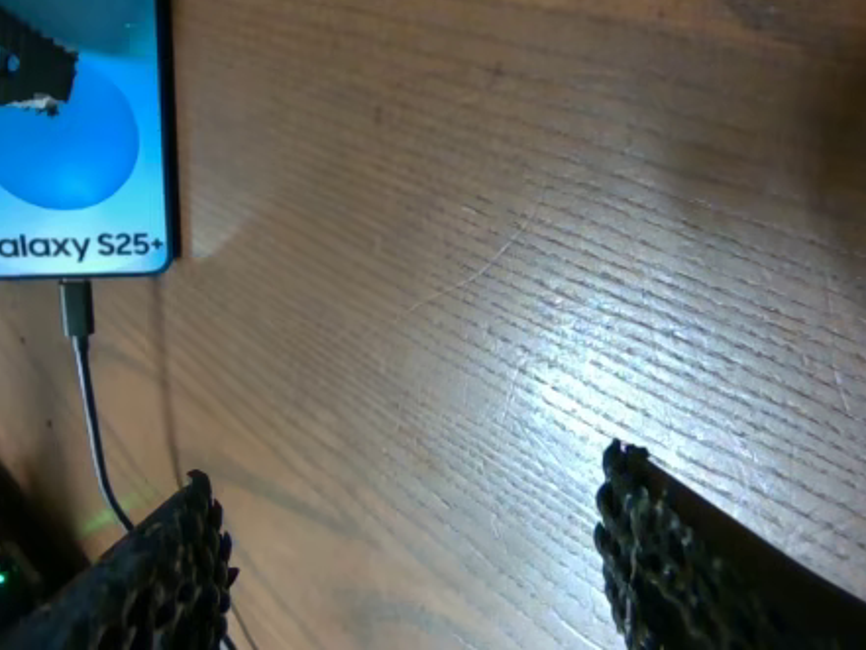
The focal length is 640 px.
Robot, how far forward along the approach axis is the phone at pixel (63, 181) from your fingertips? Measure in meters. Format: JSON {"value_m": 0.154}
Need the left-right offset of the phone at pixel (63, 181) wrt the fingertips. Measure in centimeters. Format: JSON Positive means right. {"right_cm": -12.0}
